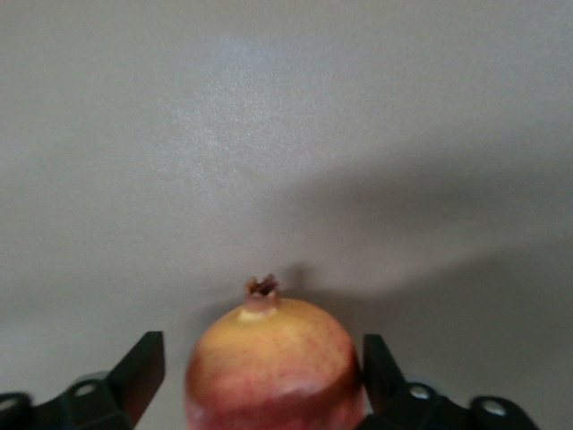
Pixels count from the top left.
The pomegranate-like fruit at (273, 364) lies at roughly 5 inches from the camera.
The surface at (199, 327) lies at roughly 8 inches from the camera.
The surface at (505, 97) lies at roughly 6 inches from the camera.
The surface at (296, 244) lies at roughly 7 inches from the camera.
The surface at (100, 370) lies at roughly 8 inches from the camera.
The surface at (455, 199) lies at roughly 6 inches from the camera.
